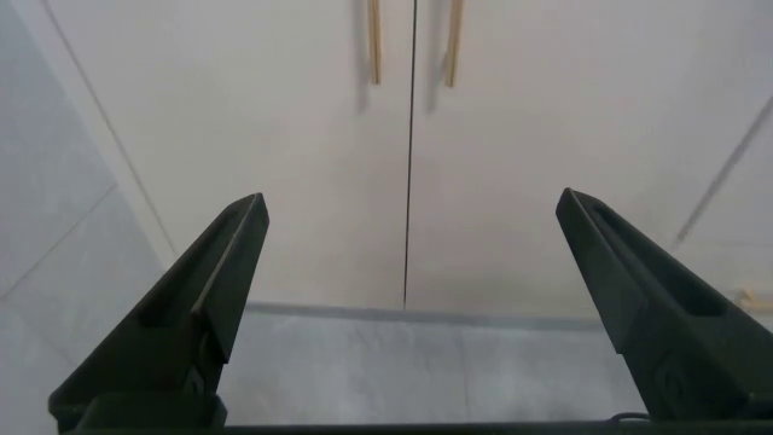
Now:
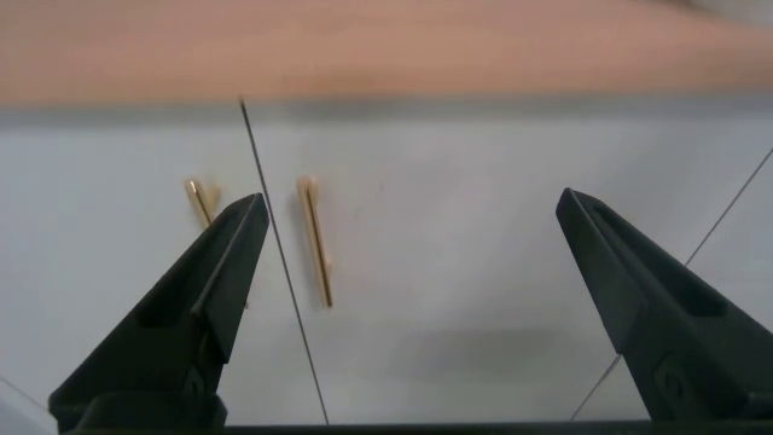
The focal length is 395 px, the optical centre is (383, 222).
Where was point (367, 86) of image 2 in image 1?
out of view
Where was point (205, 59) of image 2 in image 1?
out of view
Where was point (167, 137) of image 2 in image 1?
out of view
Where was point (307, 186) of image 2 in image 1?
out of view
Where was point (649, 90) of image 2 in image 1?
out of view
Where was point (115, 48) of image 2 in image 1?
out of view
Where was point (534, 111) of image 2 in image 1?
out of view
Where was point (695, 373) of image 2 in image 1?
on the gripper
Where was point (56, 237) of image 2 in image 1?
out of view
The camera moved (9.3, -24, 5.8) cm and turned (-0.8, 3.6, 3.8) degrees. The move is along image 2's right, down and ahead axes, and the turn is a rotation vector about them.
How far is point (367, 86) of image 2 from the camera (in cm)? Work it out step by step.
In image 1: out of view, so can't triangulate
Estimated depth ≈ 22.2 cm
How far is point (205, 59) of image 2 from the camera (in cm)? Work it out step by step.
In image 1: out of view, so can't triangulate
Estimated depth ≈ 21.4 cm
